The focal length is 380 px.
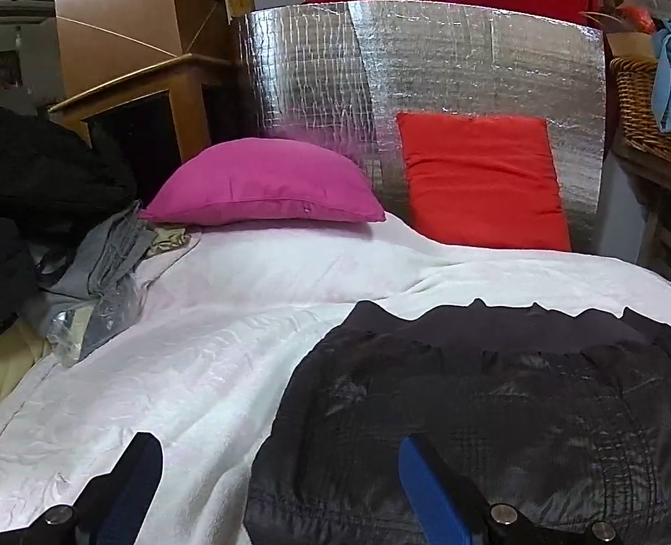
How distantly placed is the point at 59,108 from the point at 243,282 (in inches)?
30.90

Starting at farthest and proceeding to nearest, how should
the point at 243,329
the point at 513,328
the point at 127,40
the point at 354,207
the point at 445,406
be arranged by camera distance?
1. the point at 127,40
2. the point at 354,207
3. the point at 243,329
4. the point at 513,328
5. the point at 445,406

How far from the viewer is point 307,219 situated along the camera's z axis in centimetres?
66.9

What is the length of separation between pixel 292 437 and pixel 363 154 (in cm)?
87.5

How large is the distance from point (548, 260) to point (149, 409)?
2.381ft

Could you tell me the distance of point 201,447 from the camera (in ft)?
1.005

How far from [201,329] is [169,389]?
144 mm

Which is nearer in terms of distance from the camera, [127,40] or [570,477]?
[570,477]

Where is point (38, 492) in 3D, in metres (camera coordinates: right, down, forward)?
(-0.293, 0.211, 0.244)

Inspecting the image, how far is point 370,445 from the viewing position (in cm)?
26.0

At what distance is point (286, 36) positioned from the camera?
867 millimetres

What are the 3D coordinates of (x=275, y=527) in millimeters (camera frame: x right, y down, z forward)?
(-32, 155, 193)

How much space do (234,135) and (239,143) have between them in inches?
12.52

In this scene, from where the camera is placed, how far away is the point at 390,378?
0.316 meters

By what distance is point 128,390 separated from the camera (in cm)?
39.5

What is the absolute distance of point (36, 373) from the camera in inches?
17.28

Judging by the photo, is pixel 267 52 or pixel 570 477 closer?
pixel 570 477

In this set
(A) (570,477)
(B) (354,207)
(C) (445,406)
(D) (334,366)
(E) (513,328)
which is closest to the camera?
(A) (570,477)

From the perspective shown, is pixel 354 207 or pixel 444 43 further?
pixel 444 43

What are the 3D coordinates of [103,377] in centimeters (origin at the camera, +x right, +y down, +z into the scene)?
(-30.7, 13.3, 42.6)

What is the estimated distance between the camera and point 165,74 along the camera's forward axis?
0.753m

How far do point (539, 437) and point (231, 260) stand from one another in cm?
52.8

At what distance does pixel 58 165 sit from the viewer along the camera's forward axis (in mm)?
484
